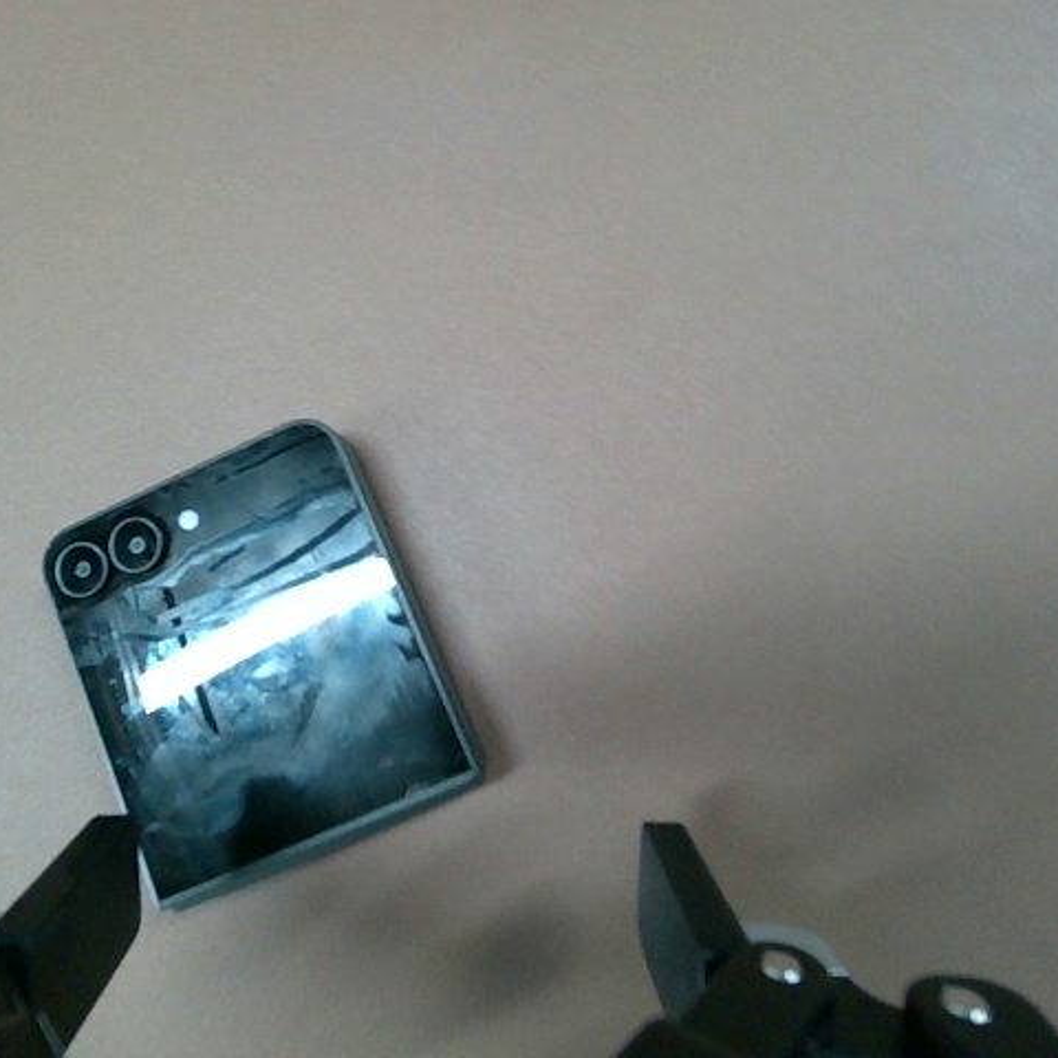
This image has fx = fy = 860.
**Question:** Ignore everything else; how wide is the phone? [cm] A rough figure will do. Leave out the unit.
**Answer:** 7

